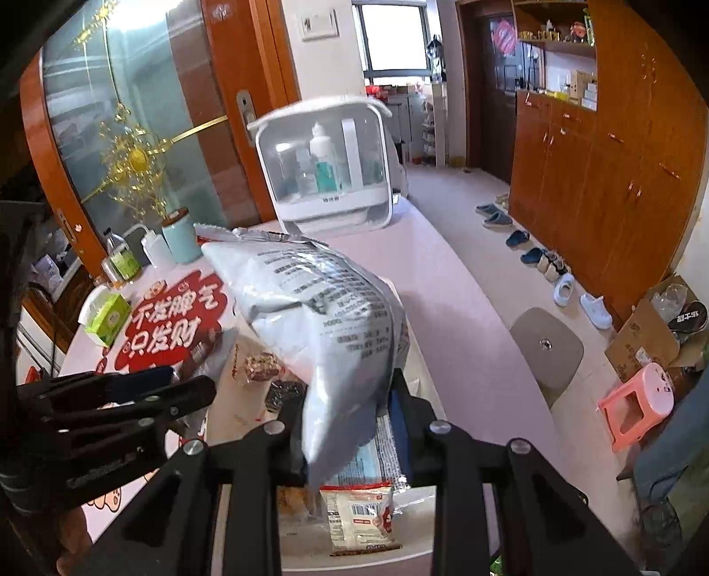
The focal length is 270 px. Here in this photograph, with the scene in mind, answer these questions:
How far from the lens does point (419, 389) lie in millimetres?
275

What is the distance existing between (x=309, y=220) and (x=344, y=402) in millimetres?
522

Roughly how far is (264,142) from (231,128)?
8.44 inches

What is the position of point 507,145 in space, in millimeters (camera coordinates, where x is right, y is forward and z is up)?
(1526, 2048, 1601)

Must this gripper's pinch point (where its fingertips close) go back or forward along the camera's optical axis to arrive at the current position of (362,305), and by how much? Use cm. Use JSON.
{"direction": "back", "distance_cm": 2.9}

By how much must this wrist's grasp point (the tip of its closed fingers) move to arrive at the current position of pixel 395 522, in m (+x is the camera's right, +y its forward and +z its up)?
(0.042, 0.089, -0.194)

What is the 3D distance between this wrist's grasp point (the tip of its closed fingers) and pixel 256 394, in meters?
0.265

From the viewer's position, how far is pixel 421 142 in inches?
108.34

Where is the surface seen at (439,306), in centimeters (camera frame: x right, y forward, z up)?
(13.4, 41.6, -0.3)

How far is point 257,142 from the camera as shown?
42.2 centimetres

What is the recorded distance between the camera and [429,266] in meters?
0.485

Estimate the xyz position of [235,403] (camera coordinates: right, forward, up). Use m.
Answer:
(-0.152, 0.306, -0.126)

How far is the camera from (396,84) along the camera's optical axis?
2345 mm

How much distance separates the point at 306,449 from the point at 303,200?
510 mm

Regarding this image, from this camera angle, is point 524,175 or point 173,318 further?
point 524,175

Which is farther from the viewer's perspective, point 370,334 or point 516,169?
point 516,169

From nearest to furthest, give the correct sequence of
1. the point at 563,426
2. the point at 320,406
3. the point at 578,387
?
the point at 320,406, the point at 563,426, the point at 578,387

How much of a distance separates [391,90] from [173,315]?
10.123 ft

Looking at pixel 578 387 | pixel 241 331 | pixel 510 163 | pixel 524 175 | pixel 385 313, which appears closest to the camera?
pixel 385 313

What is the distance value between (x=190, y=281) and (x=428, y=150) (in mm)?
3062

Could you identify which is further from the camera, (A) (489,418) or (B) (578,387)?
(B) (578,387)

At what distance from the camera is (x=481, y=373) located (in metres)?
0.326

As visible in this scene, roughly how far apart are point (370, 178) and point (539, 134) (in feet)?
5.297

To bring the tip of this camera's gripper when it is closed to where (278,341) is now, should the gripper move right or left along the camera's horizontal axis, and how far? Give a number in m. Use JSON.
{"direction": "left", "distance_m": 0.028}

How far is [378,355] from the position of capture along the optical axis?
104mm

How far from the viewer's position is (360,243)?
22.25 inches

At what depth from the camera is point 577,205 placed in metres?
1.138
